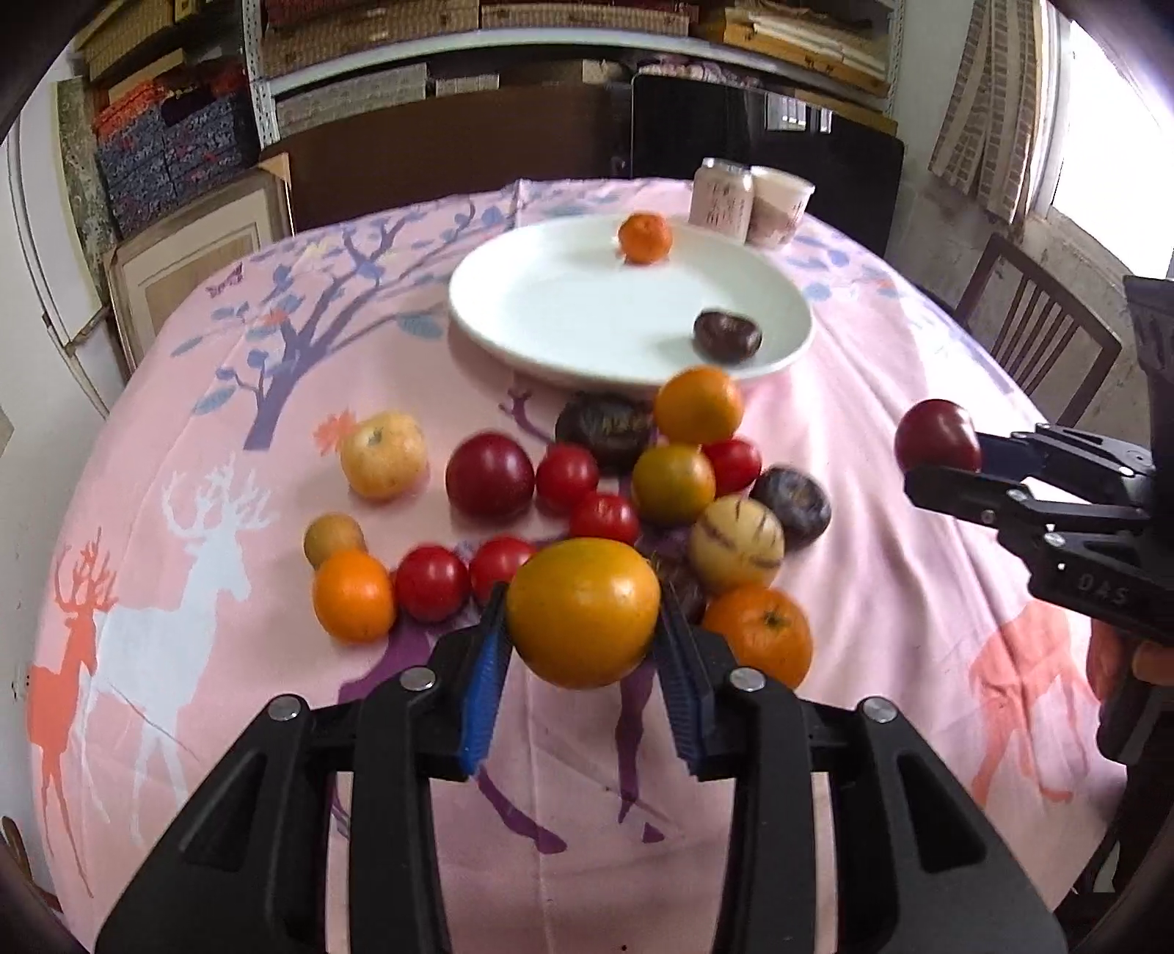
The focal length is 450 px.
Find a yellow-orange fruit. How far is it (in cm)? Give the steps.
Location: (584, 613)
Opposite edges: (506, 613), (658, 613)
Apparent size = 658 - 506 = 152 px
True size: about 3.5 cm
Distance = focal length * true size / apparent size = 450 * 3.5 / 152 = 10.4 cm
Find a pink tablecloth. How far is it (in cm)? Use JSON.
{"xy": [221, 514], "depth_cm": 19.5}
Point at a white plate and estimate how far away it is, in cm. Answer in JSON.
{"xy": [558, 308], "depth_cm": 30.8}
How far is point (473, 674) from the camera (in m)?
0.075
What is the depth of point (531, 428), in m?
0.237
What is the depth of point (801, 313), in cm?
27.6
